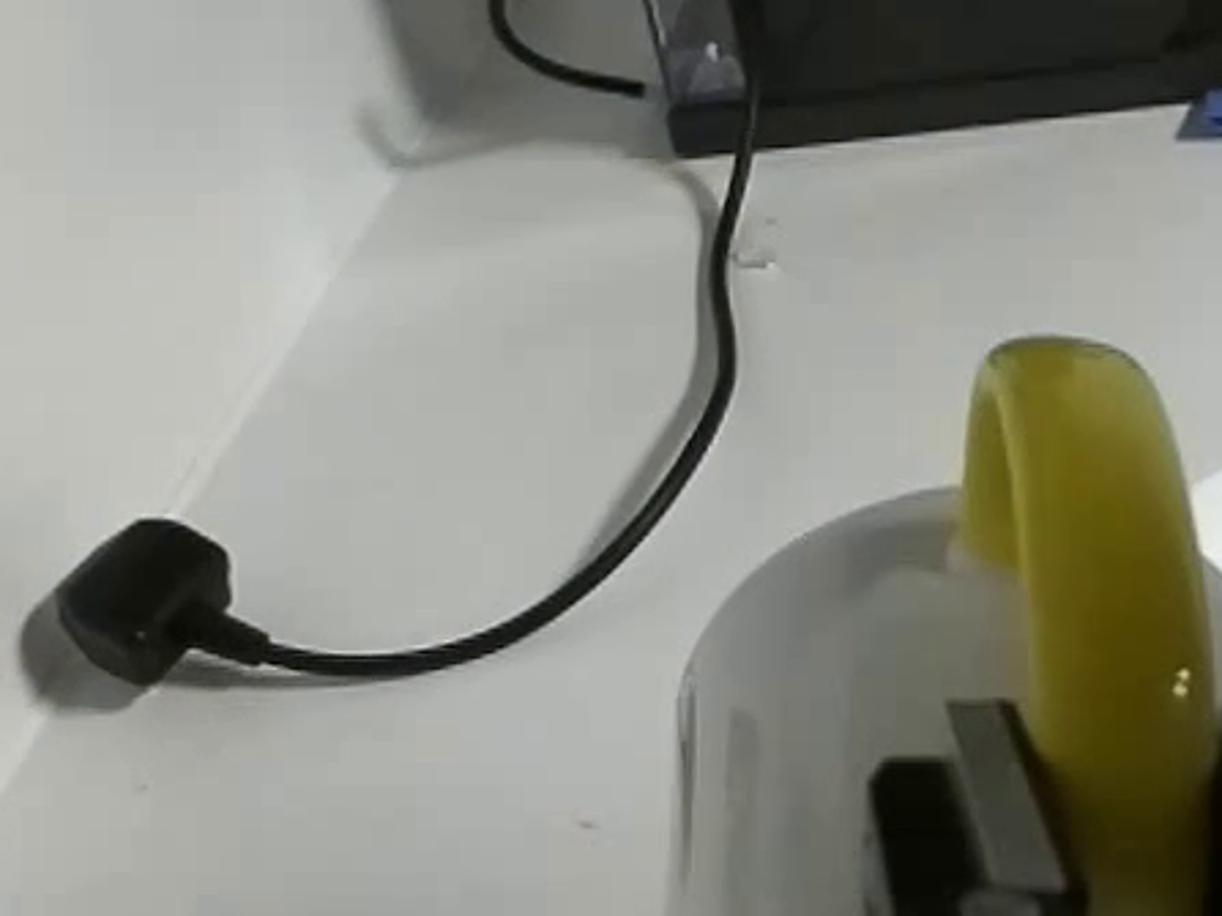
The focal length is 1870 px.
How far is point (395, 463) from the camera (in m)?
0.68
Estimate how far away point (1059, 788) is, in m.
0.15
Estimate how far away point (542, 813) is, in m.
0.53
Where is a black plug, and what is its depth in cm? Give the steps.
Location: (140, 600)
Edge pixels: (74, 644), (230, 577)
Size in pixels = √((230 − 74)² + (644 − 577)²) = 170 px
Physical size ≈ 5.1 cm
Depth = focal length × physical size ÷ size in pixels = 1870 × 5.1 ÷ 170 = 56.1 cm
